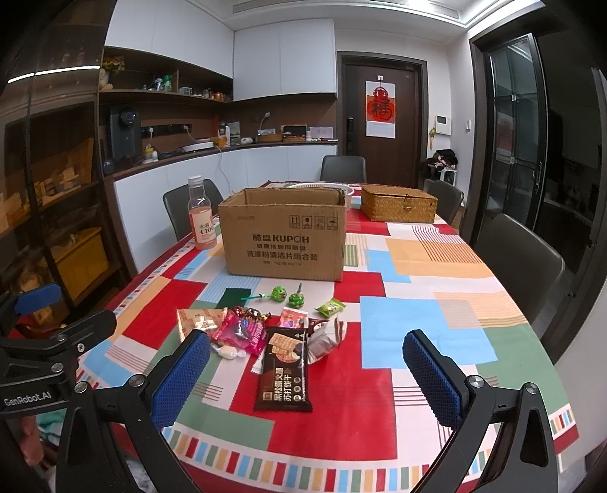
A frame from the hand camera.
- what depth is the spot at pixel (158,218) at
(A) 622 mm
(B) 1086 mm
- B
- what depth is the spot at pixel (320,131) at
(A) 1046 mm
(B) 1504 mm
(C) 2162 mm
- C
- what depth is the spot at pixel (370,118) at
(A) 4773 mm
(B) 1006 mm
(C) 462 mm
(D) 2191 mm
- D
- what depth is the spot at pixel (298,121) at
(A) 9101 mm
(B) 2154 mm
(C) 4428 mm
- B
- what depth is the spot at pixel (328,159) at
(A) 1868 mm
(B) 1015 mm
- A
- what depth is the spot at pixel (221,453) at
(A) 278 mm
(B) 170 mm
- B
